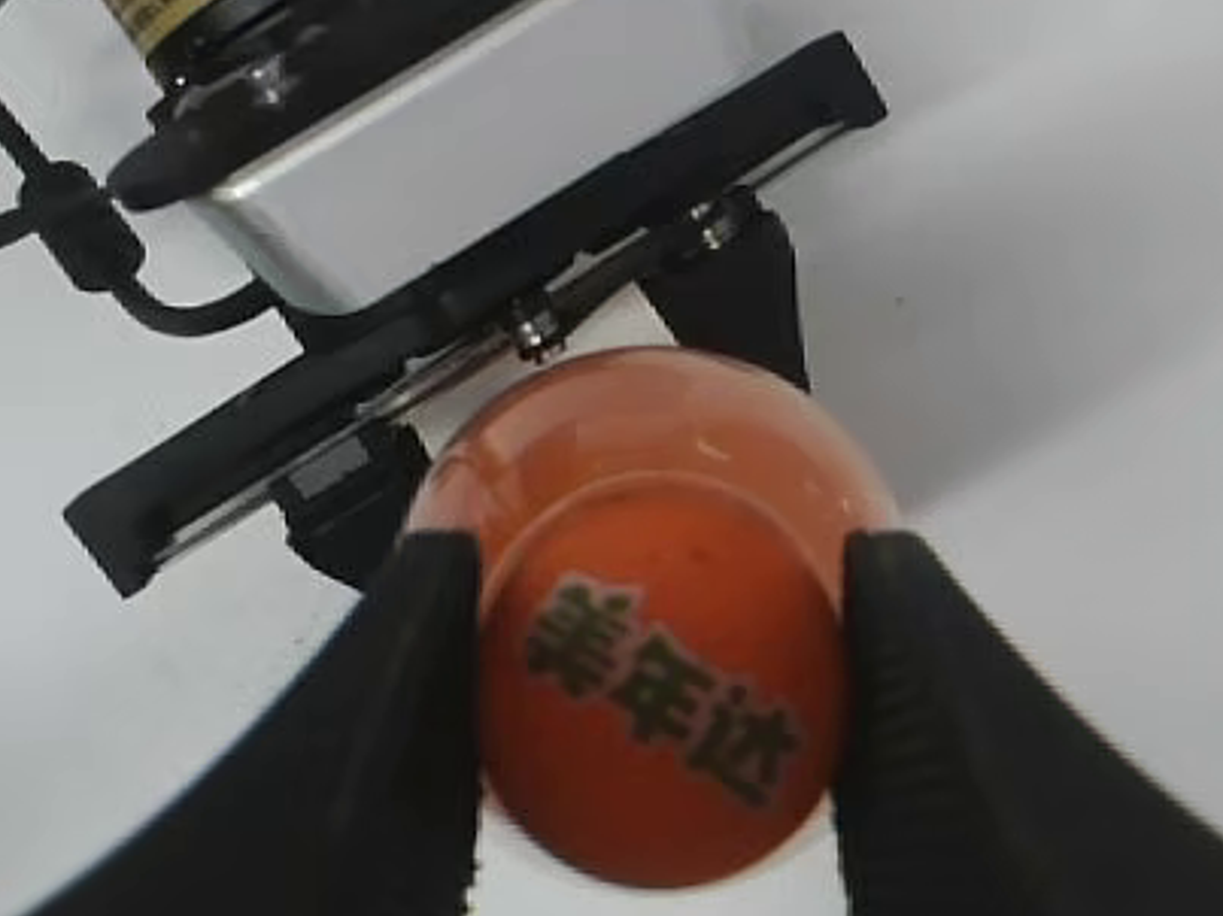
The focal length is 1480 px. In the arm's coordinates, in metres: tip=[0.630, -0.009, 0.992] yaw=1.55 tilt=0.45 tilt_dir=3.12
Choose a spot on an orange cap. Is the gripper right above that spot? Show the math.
Orange cap: at (660, 690)
Going straight down, the gripper lands at: (665, 656)
Gap right in the image ≈ -0.001 m
Gap up in the image ≈ 0.000 m
Image right, in the arm's axes = (cos(yaw), sin(yaw)) = (cos(1.55), sin(1.55)) = (0.021, 1.000)
Image up, in the arm's axes = (-sin(yaw), cos(yaw)) = (-1.000, 0.021)
Move = gap right × image right + gap up × image up = -0.001 × (0.021, 1.000) + 0.000 × (-1.000, 0.021) = (0.000, -0.001) m
New position = tip + move = (0.630, -0.009) + (0.000, -0.001) = (0.630, -0.010) m
Length of the move = √(0.000² + (-0.001)²) = 0.001 m
Lined up (within 0.02 m)? 0.001 < 0.02, so yes
